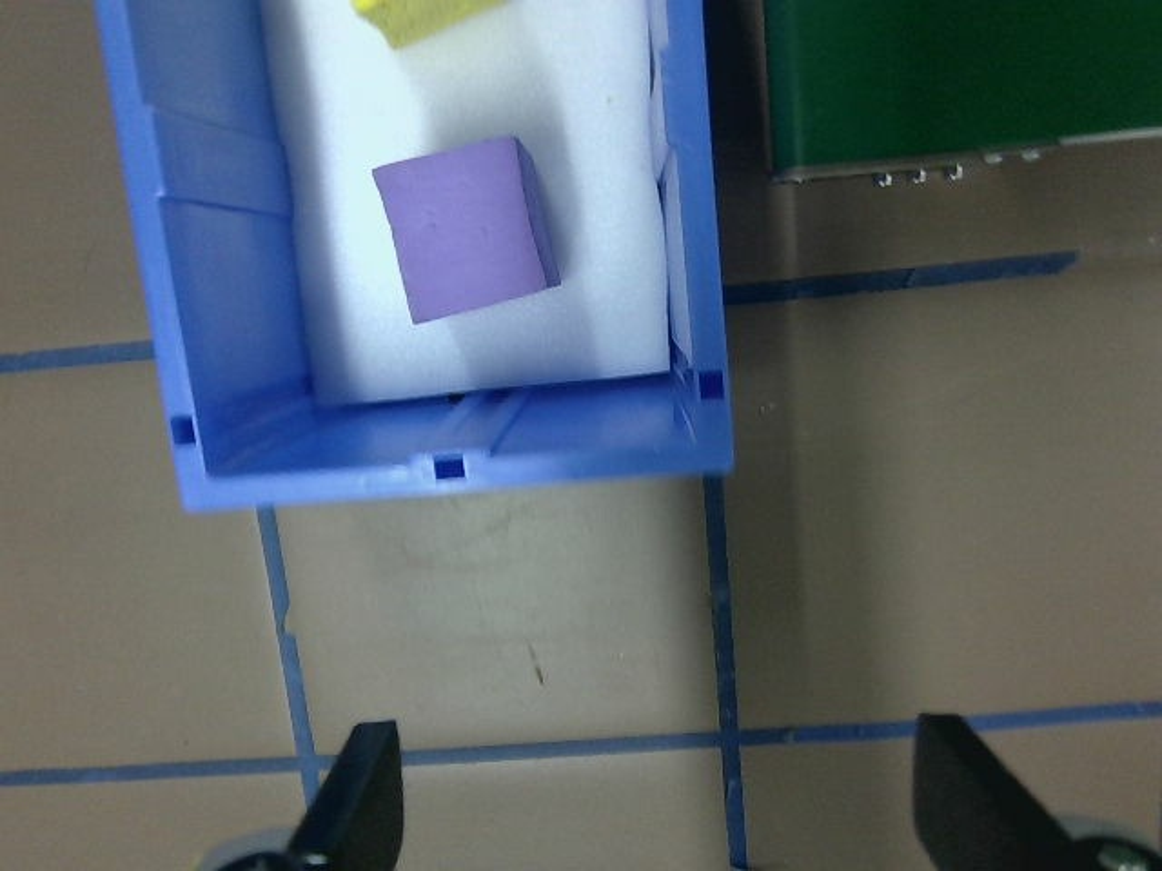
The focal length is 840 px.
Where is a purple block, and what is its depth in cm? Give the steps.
Pixel: (465, 216)
Edge pixels: (449, 151), (487, 306)
Apparent size = √((487 − 449)² + (306 − 151)²) = 160 px
Physical size ≈ 6.3 cm
Distance = focal length × physical size ÷ apparent size = 840 × 6.3 ÷ 160 = 33.1 cm
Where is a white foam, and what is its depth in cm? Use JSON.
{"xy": [541, 71], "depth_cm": 37.4}
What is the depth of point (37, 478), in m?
0.456
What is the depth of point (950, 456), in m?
0.425
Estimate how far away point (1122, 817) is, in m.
0.458
